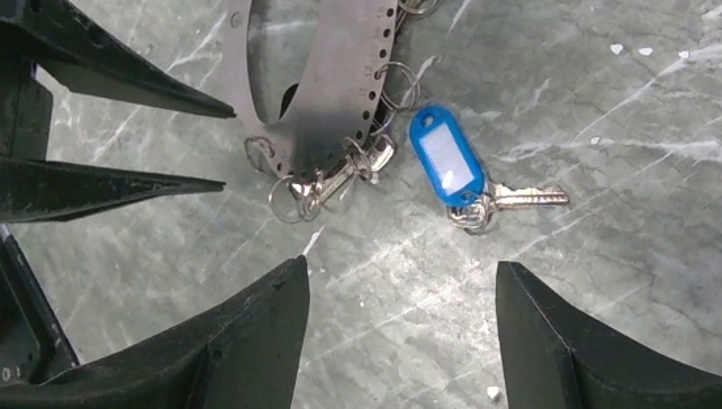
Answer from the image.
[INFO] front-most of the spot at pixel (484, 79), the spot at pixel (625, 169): the spot at pixel (625, 169)
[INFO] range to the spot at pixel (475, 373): 0.235 m
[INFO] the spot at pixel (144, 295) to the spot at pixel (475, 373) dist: 0.235 m
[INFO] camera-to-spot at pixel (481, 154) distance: 0.238 m
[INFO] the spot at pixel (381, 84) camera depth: 0.260 m
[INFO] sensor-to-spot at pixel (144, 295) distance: 0.379 m
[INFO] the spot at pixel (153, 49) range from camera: 0.387 m
